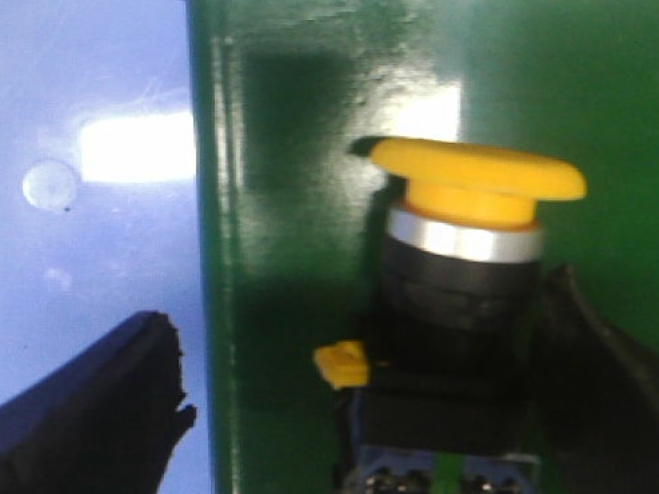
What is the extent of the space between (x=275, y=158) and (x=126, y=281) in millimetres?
88

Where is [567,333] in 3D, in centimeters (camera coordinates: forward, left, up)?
(10.5, -3.8, -1.4)

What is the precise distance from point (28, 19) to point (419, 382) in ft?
0.51

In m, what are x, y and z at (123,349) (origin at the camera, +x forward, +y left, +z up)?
(0.100, 0.030, -0.015)

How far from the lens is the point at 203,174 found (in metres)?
0.14

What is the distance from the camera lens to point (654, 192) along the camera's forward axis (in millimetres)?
142

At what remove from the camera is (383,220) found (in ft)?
0.46

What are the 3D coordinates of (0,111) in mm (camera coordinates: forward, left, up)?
(193, 95, 40)

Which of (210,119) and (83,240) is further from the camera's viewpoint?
(83,240)

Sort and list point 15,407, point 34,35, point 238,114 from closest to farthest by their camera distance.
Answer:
point 15,407 → point 238,114 → point 34,35

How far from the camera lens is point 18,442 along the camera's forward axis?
7.5cm

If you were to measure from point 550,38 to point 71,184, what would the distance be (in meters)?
0.14

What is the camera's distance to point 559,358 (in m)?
0.11

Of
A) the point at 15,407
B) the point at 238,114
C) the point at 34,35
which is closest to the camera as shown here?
the point at 15,407

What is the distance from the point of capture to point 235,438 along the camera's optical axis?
14.8 centimetres

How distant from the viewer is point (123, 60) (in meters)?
0.19

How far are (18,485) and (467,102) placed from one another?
0.345 feet

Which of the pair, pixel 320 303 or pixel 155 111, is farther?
pixel 155 111

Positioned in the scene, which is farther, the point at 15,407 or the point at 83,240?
the point at 83,240

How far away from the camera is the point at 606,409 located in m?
0.09

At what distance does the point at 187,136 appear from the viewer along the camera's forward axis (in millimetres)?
197

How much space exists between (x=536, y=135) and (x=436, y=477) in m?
0.07
